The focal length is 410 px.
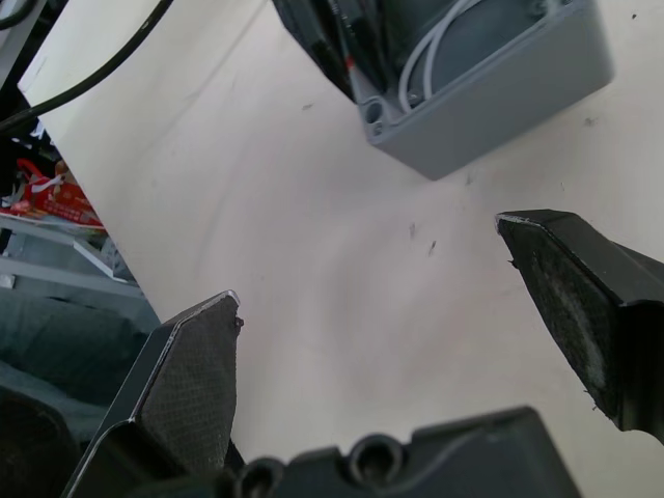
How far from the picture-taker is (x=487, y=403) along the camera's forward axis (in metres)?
0.138

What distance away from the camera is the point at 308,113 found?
0.240m

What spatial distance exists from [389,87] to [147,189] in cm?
21.2

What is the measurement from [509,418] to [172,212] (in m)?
0.252

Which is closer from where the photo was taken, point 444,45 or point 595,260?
point 595,260

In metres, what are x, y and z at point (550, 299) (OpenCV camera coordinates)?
(0.044, 0.011, 0.083)

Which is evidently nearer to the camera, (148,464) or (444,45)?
(148,464)

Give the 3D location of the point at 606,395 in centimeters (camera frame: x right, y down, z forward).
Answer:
(4.6, 2.5, 6.8)

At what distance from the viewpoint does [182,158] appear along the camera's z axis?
28.2 centimetres

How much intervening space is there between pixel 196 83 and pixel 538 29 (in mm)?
273

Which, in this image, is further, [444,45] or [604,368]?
[444,45]

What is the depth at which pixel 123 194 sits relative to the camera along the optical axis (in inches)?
11.67

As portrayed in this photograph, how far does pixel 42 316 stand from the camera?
0.622m

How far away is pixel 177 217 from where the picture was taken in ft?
0.848

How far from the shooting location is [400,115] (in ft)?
0.442

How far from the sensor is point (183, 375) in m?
0.074

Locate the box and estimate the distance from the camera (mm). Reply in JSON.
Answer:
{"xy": [488, 93], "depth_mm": 123}

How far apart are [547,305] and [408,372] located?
79mm
